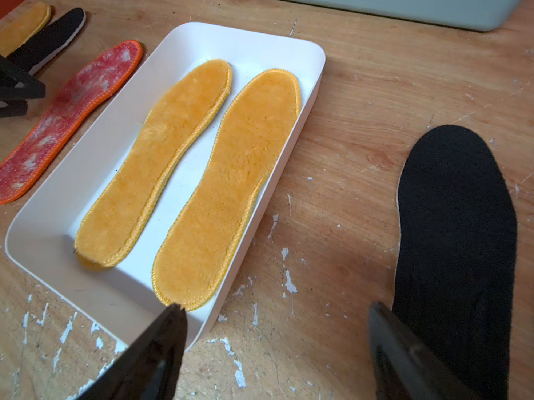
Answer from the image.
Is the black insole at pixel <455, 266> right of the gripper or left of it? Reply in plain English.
Relative to my fingers, the black insole at pixel <455, 266> is on my right.
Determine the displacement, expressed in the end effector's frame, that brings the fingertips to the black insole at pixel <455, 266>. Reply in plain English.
In the gripper's own frame, the offset from the fingertips to the black insole at pixel <455, 266> is 13 cm to the right, 4 cm down and 7 cm forward.
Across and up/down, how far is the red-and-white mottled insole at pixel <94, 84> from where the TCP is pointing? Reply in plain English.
The end effector points straight at the red-and-white mottled insole at pixel <94, 84> after shifting 24 cm to the left and 5 cm up.
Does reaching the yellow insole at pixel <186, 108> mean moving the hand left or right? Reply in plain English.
Relative to my fingers, the yellow insole at pixel <186, 108> is on my left.
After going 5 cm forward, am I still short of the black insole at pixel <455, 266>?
yes
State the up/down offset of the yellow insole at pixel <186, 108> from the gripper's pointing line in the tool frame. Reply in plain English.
For the arm to point straight at the yellow insole at pixel <186, 108>, its up/down shift in the gripper's own frame is 3 cm up.
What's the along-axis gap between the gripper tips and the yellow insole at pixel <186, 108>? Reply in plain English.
Along the gripper's pointing direction, the yellow insole at pixel <186, 108> lies ahead of the fingertips by 20 cm.
